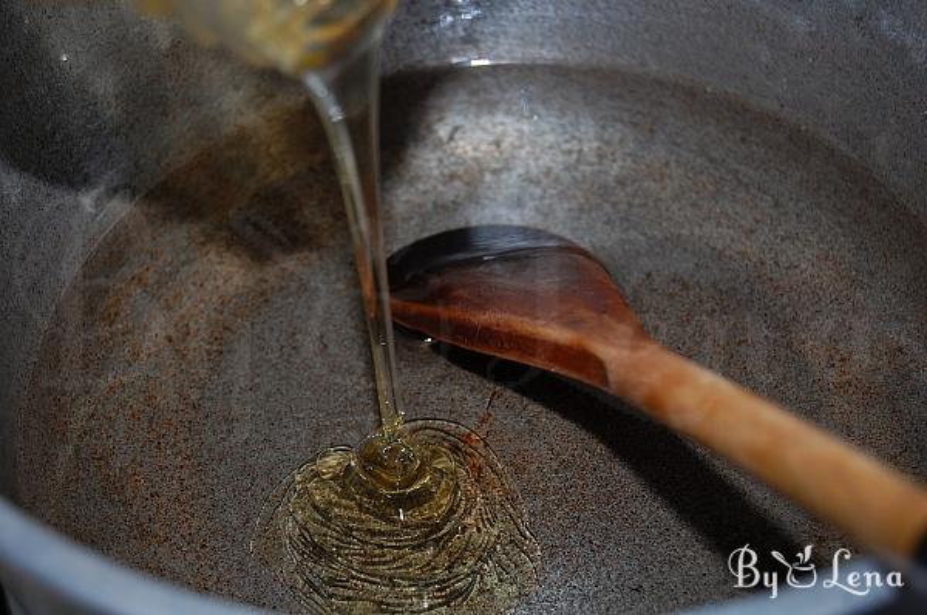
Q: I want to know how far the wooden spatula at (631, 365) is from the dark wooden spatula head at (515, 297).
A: 69 millimeters
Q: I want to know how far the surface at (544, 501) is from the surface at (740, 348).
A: 88 millimeters
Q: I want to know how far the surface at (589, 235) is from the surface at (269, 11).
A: 212 millimeters
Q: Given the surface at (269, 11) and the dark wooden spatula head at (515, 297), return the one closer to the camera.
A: Should be the surface at (269, 11).
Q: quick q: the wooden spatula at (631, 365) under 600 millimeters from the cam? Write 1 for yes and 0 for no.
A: 1
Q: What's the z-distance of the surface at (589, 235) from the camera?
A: That's 600 millimeters.
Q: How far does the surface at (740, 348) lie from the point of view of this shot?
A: Maybe 559 millimeters.
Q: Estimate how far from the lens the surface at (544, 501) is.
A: Estimated at 522 millimeters.
